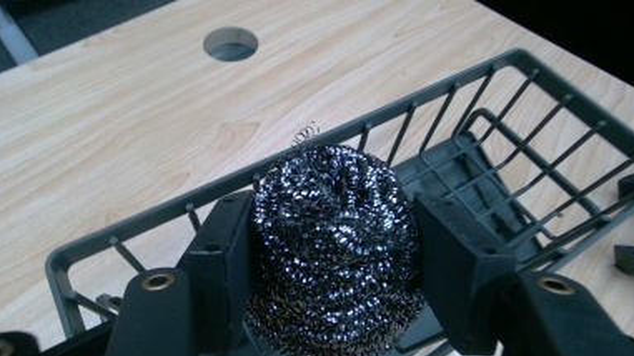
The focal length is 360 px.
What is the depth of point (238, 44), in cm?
34.4
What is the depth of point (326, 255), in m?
0.087
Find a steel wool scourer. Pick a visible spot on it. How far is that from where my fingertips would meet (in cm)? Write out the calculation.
Where the fingertips would meet: pixel (330, 220), depth ≈ 11.2 cm
Steel wool scourer: pixel (331, 250), depth ≈ 8.7 cm
Ahead = object depth - fingertip depth = 8.7 - 11.2 = -2.5 cm
Right of the fingertips ≈ -0.2 cm
Down from the fingertips ≈ 0.6 cm
Straight-line distance = √(ahead² + right² + down²) = √((-2.5)² + (-0.2)² + 0.6²) = 2.6 cm
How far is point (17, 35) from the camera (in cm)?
117.9
